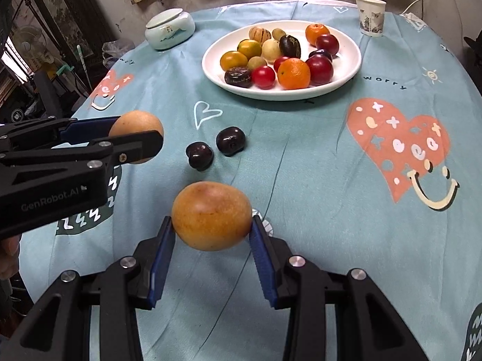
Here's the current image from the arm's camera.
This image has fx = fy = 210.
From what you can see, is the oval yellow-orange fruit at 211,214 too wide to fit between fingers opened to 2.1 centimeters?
Yes.
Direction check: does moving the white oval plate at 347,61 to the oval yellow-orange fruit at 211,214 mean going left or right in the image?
Left.
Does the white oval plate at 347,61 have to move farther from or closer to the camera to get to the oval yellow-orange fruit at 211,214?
Closer.
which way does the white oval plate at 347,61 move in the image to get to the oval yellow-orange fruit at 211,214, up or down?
Down.
